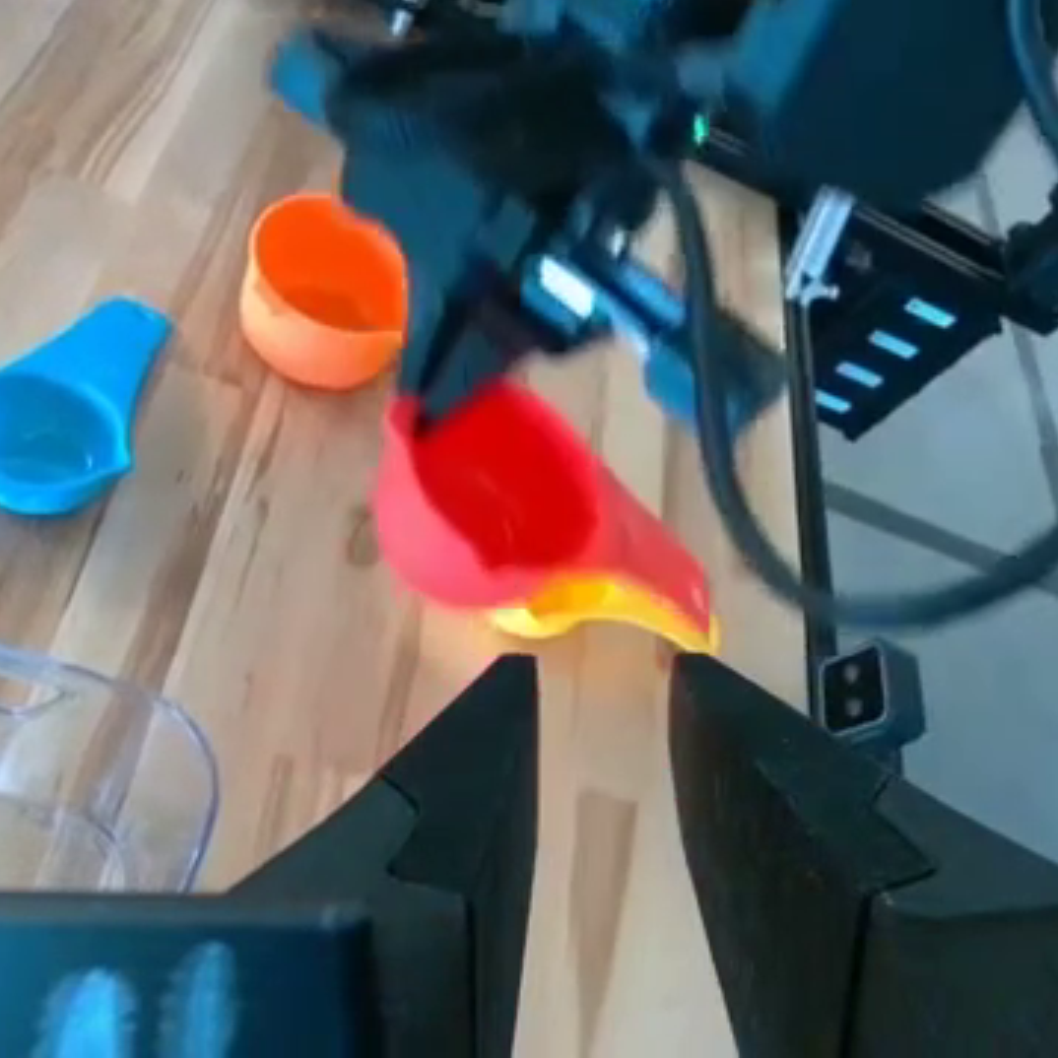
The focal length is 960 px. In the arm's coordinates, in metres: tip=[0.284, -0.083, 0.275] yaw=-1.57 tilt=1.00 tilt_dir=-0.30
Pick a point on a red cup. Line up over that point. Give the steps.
Red cup: at (509, 512)
Going straight down, the gripper lands at: (208, 1014)
Error right in the image ~ 0.062 m
Error up in the image ~ 0.157 m
Image right, in the arm's axes = (cos(yaw), sin(yaw)) = (cos(-1.57), sin(-1.57)) = (0.001, -1.000)
Image up, in the arm's axes = (-sin(yaw), cos(yaw)) = (1.000, 0.001)
Move = error right * image right + error up * image up = 0.062 * (0.001, -1.000) + 0.157 * (1.000, 0.001) = (0.157, -0.062) m
New position = tip + move = (0.284, -0.083) + (0.157, -0.062) = (0.441, -0.145) m
Distance to move = sqrt(0.157**2 + (-0.062)**2) = 0.169 m
Lined up to begin with (within 0.02 m)? 0.169 >= 0.02, so no
